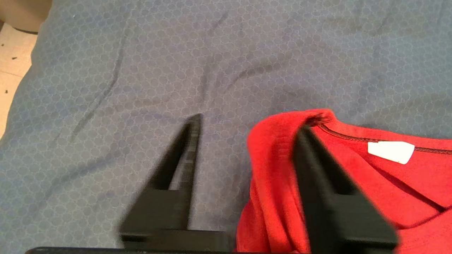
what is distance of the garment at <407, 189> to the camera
17cm.
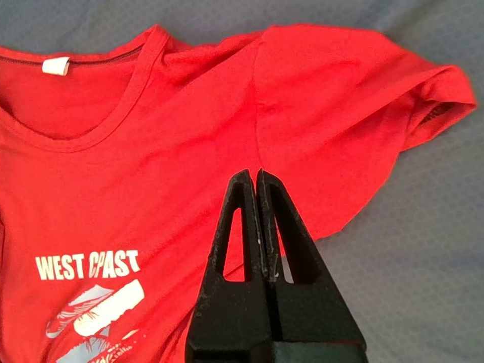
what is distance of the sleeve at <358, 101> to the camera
25cm.
